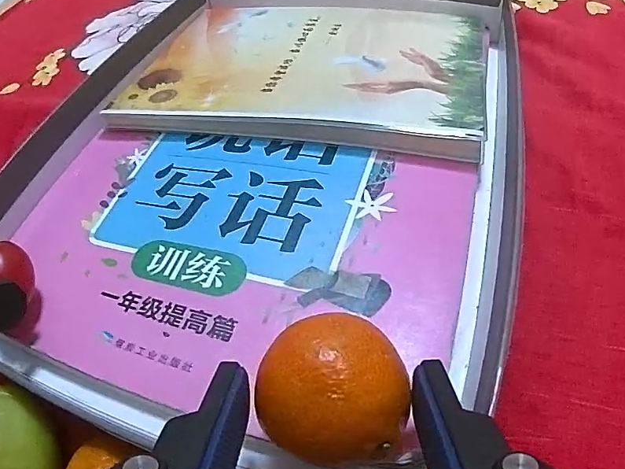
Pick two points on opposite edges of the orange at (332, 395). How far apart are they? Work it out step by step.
Physical size ≈ 3.7 cm
Endpoints: (332, 312), (332, 467)
Size in pixels = 467 − 312 = 155 px
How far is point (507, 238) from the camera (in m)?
0.153
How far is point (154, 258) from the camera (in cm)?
18.7
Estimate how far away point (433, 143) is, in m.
0.205
